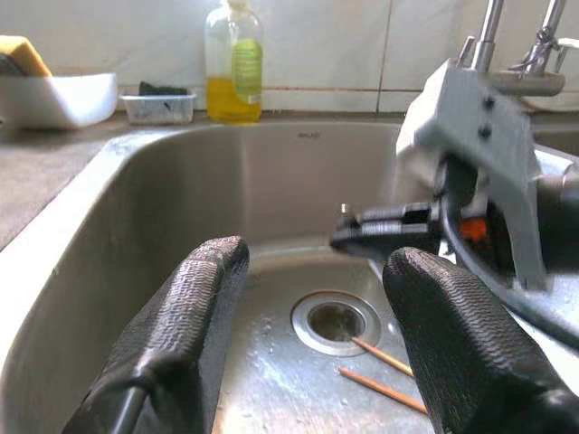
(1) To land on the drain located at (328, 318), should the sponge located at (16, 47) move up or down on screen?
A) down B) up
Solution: A
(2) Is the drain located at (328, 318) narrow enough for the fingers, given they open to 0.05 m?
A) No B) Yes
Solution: A
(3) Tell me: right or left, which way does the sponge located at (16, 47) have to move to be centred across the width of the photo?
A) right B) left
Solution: A
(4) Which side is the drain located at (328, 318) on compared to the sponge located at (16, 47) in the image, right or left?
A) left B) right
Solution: B
